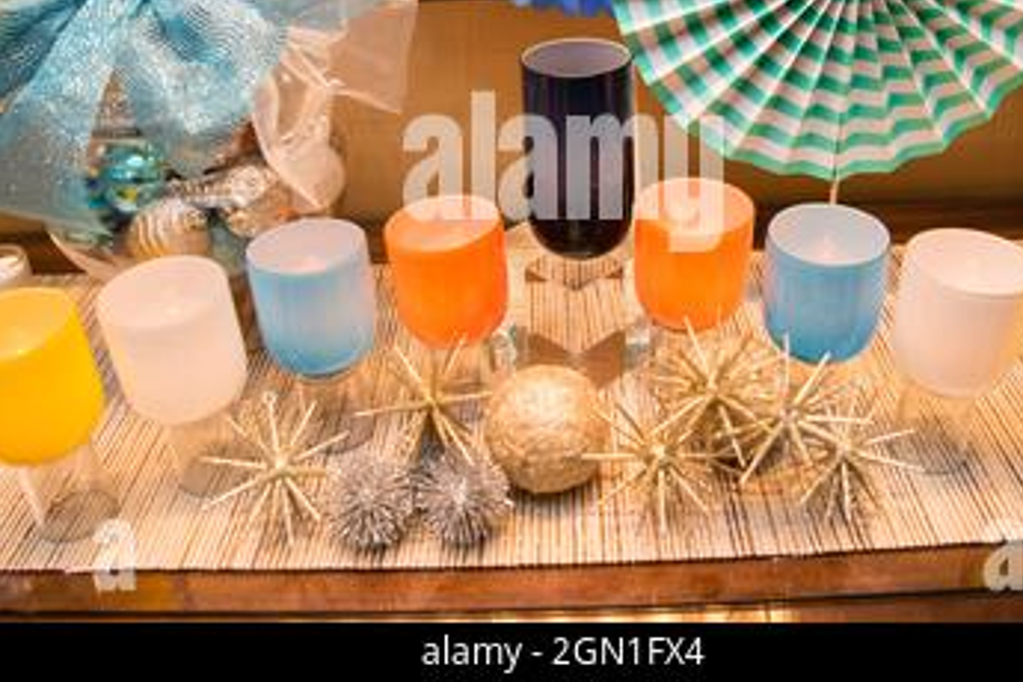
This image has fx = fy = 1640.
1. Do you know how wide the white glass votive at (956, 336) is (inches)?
3
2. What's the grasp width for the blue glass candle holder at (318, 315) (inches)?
3
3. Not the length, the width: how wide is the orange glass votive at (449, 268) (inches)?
3
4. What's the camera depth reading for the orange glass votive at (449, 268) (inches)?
37
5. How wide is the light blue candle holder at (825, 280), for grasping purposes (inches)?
3
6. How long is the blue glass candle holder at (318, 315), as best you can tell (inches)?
5
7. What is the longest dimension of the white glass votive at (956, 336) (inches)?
5
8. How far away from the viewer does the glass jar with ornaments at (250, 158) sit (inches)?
40
